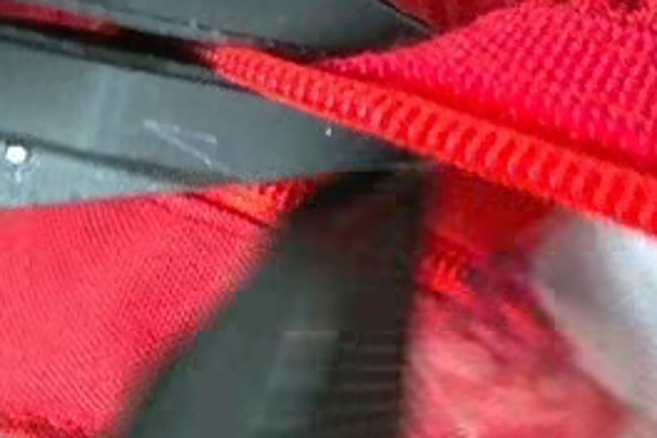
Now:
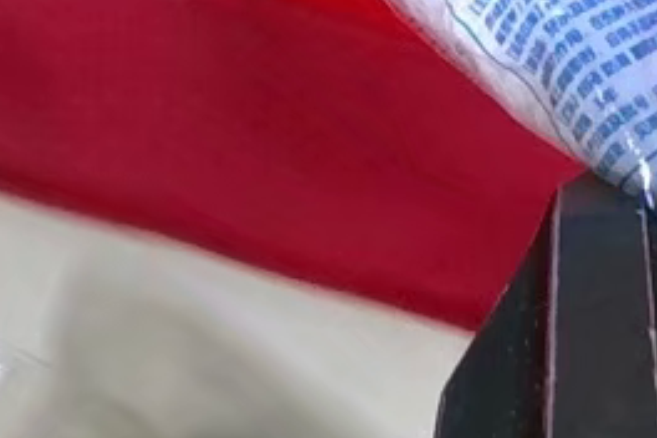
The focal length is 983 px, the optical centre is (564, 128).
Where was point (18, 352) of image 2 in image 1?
out of view
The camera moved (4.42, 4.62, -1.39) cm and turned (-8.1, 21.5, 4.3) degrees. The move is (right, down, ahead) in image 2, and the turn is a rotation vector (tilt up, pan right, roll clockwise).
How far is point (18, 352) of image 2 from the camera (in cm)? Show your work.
In image 1: out of view, so can't triangulate
Depth ≈ 13.2 cm
